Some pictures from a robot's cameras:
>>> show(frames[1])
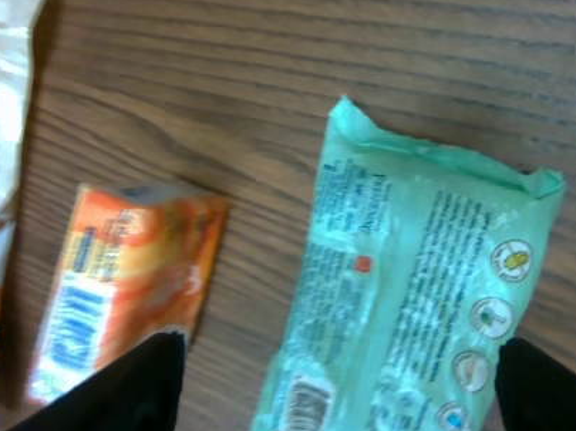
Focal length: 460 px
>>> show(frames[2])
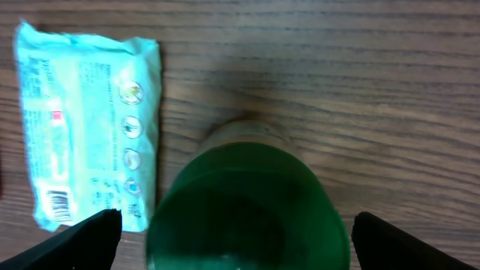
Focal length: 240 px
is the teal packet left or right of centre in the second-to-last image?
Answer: right
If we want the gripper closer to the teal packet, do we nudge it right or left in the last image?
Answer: left
